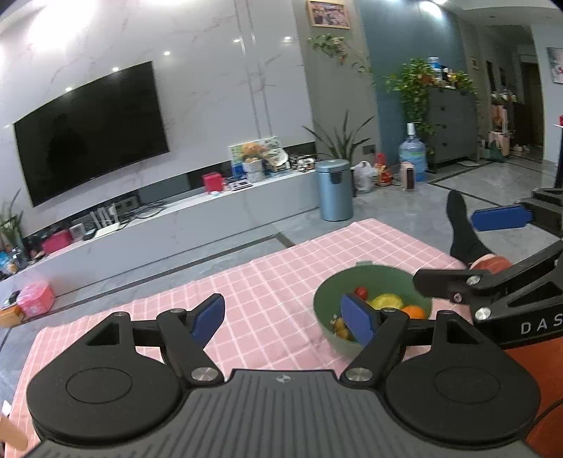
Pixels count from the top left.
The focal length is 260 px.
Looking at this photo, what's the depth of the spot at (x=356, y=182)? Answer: ~221.0 centimeters.
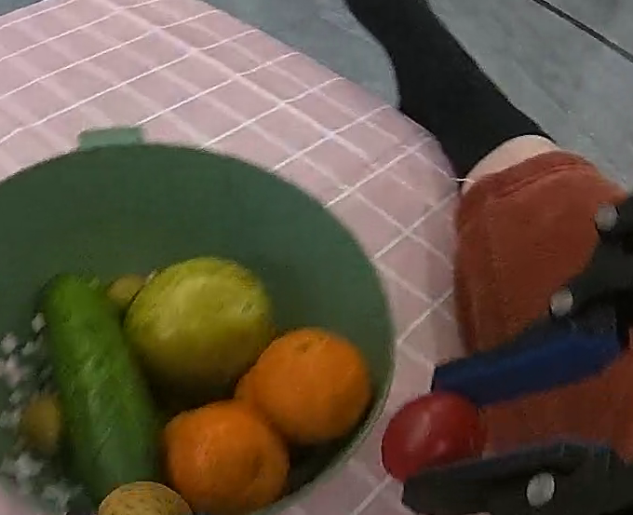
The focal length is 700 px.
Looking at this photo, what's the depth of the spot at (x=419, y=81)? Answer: ~52.5 centimeters.
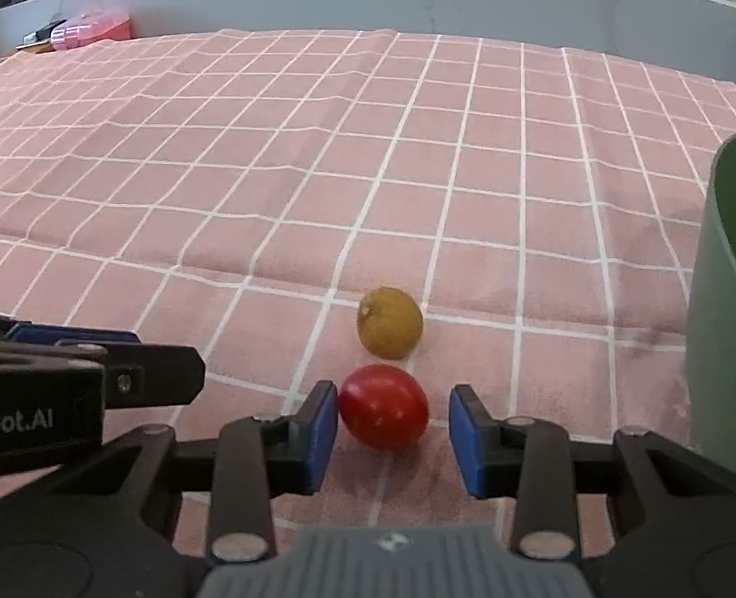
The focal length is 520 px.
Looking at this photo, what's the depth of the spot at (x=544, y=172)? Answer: ~27.6 centimeters.
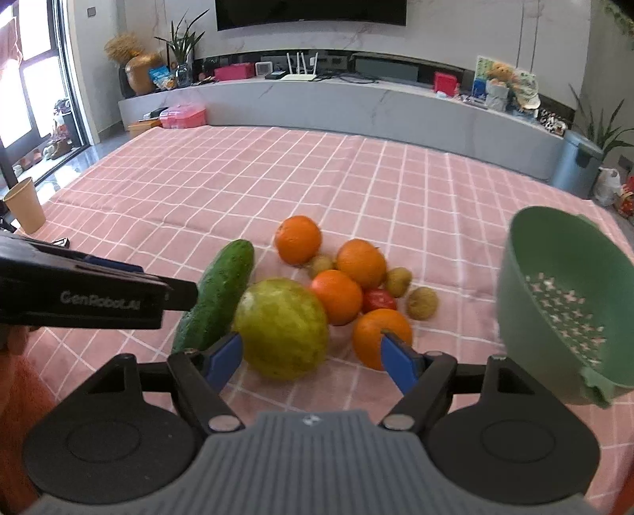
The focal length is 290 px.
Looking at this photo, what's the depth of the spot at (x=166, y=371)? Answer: ~8.0 centimeters.
